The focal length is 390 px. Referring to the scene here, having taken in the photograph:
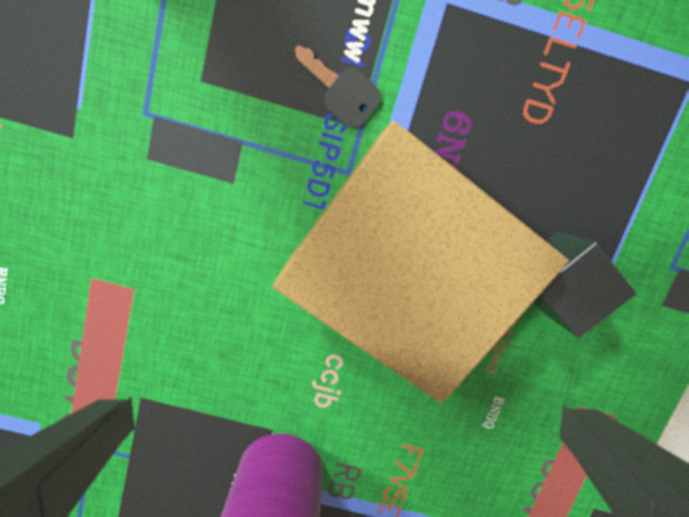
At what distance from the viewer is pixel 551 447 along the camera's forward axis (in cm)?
22.9

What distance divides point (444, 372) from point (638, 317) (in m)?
0.124

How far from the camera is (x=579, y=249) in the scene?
17.5 centimetres

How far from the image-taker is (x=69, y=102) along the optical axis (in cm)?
18.7

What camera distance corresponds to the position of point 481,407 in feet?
0.733

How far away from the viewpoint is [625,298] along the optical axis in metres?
0.176

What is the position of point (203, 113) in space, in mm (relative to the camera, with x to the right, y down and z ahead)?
(-67, -69, 188)

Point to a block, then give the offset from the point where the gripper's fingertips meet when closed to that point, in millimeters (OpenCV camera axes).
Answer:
(583, 286), offset (106, -24, 84)

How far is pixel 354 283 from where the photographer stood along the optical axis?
0.160 meters

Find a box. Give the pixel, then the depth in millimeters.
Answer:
(417, 264), 159 millimeters

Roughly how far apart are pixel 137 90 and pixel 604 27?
8.60 inches

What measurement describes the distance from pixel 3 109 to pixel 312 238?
166 millimetres

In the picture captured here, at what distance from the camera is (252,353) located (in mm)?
216

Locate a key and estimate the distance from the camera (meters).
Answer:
(343, 90), 0.183 meters

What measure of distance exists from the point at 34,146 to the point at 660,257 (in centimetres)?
31.9

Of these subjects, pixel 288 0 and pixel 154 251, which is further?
pixel 154 251

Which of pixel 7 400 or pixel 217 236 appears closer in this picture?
pixel 217 236

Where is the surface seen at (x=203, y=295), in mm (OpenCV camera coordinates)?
(-74, 20, 208)

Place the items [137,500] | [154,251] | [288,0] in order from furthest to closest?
1. [137,500]
2. [154,251]
3. [288,0]

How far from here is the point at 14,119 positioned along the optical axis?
188 mm
